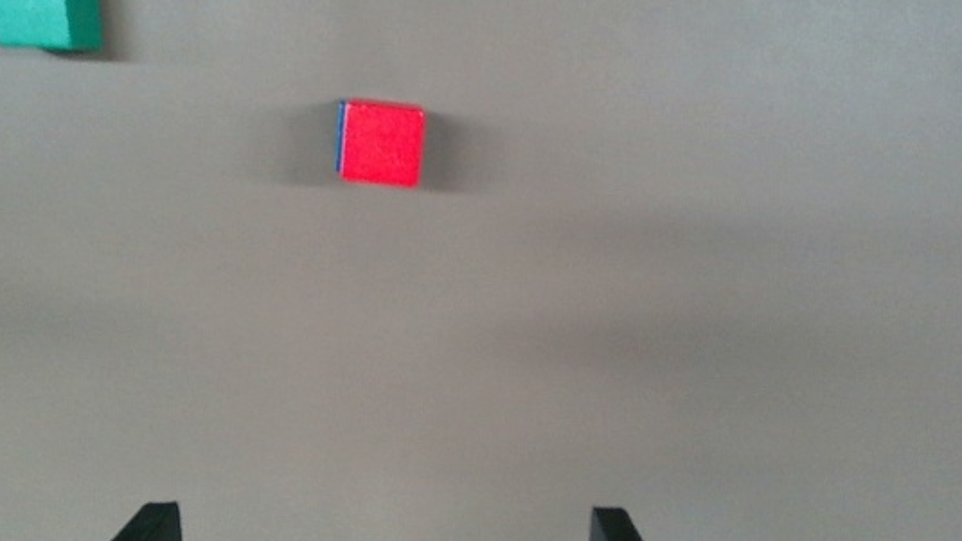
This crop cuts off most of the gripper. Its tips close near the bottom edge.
The block at 45,8 sits on which side of the fingers, left or right?
Answer: Left.
To have my jaws aim straight at the block at 45,8, which way in my camera view: up or down?
Answer: Up.
how far do the fingers have to go forward to get to the block at 45,8
A rough figure will do.
Answer: 31 centimetres.
